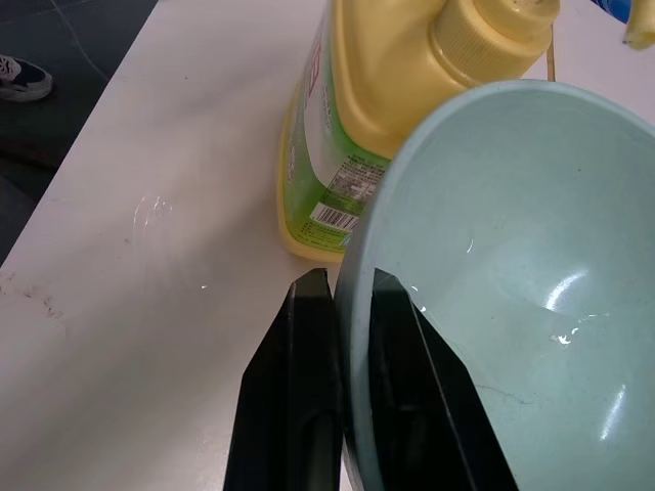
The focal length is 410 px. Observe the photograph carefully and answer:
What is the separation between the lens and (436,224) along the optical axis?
123mm

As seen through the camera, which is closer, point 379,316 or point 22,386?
point 379,316

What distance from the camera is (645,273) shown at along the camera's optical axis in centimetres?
13.4

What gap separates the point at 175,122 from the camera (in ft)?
0.885

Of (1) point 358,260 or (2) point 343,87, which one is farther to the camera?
(2) point 343,87

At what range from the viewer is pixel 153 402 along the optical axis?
208mm

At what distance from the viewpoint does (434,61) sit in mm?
123

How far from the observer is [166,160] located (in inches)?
10.17

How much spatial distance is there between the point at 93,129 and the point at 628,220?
27.8 cm

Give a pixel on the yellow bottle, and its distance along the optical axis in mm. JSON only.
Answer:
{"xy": [378, 101], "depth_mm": 134}

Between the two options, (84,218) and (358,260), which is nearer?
(358,260)

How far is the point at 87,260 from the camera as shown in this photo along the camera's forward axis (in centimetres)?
22.4

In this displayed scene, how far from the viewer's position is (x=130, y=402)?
0.674ft

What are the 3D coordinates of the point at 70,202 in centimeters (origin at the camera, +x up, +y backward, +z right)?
(2.5, -23.1, -14.6)

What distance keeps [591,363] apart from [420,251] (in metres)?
0.076

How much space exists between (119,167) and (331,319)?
0.226 m

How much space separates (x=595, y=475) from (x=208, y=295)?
0.634ft

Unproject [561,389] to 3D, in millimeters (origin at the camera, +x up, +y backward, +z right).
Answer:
(-49, -136, 81)
